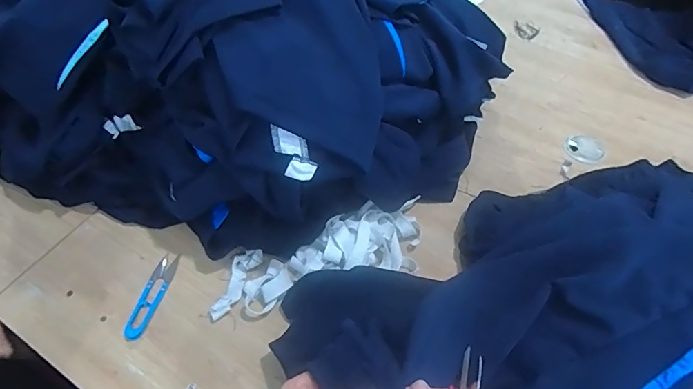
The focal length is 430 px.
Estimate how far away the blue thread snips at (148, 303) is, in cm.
57.5
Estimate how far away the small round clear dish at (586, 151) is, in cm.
72.9
